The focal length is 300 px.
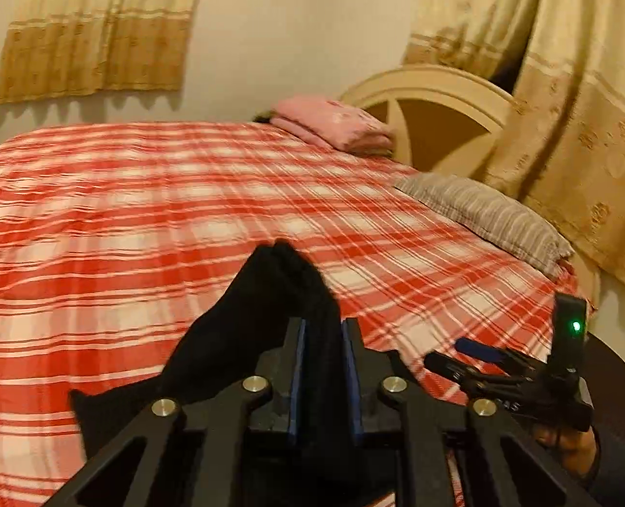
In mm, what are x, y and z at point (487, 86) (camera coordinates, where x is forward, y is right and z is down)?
(939, 719, -693)

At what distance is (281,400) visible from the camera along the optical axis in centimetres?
7.4

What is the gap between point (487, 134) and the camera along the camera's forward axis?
1012 mm

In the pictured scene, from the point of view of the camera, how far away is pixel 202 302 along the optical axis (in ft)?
1.168

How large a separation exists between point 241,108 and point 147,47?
90.8cm

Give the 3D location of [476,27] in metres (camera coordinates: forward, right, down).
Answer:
(0.872, 0.707, -0.985)

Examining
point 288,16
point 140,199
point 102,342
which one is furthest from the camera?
point 288,16

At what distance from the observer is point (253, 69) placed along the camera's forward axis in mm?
1939

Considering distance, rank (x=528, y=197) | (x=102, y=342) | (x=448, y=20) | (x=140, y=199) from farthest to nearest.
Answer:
(x=448, y=20), (x=528, y=197), (x=140, y=199), (x=102, y=342)

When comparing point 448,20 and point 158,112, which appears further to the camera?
point 158,112

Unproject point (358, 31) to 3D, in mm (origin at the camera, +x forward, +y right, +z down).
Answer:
(1518, 287, -1428)

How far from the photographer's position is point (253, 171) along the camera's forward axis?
2.641 feet

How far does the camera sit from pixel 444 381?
314 millimetres

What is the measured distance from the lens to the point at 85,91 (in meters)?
1.320

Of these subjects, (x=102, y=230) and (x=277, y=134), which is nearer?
(x=102, y=230)

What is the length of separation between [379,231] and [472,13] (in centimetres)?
118.3

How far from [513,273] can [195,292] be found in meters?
0.635

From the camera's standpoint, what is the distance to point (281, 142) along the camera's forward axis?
1193mm

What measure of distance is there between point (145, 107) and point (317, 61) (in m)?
1.332

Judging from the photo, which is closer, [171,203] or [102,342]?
[102,342]

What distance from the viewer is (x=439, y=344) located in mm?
363

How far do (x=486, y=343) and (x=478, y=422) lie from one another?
0.376m

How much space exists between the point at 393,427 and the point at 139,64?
2.273 metres
